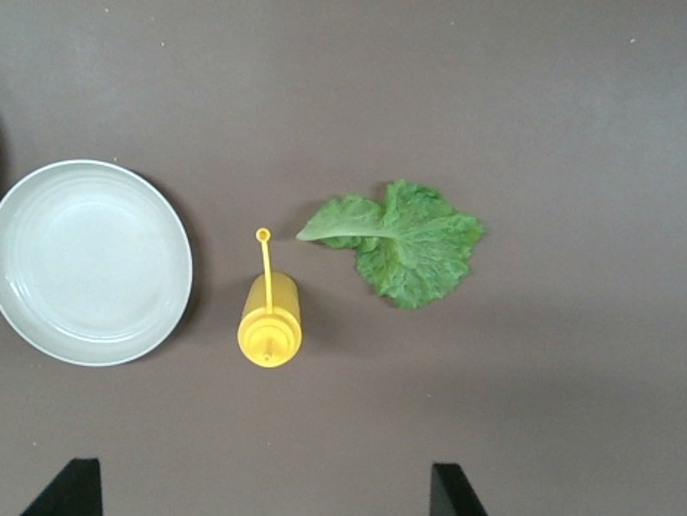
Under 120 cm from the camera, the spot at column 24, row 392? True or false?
true
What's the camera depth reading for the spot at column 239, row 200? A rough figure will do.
Roughly 54 cm.
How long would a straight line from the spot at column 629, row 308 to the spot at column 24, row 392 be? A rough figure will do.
62 cm or so.
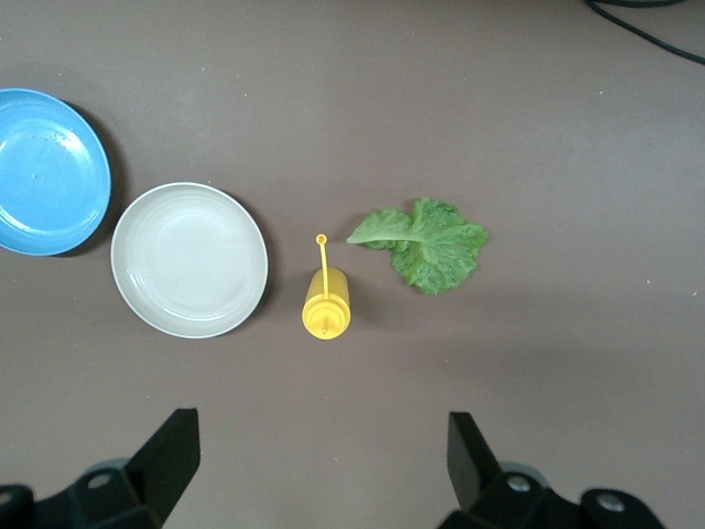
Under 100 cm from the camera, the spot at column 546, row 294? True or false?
true
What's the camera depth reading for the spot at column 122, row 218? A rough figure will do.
Roughly 52 cm.
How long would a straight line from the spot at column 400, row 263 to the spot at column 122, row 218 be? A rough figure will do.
35 cm or so.
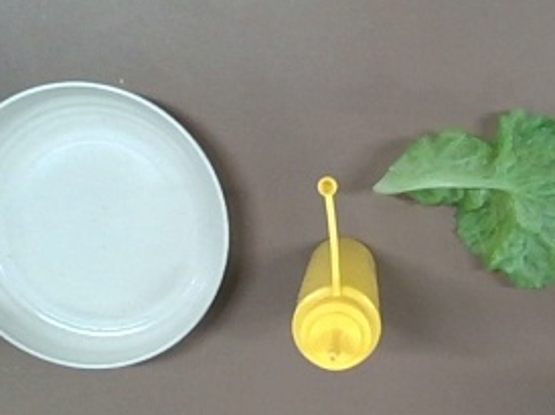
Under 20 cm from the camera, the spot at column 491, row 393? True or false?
false
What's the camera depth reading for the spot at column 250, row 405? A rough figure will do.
Roughly 59 cm.
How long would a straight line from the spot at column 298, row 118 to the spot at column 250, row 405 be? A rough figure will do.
22 cm or so.
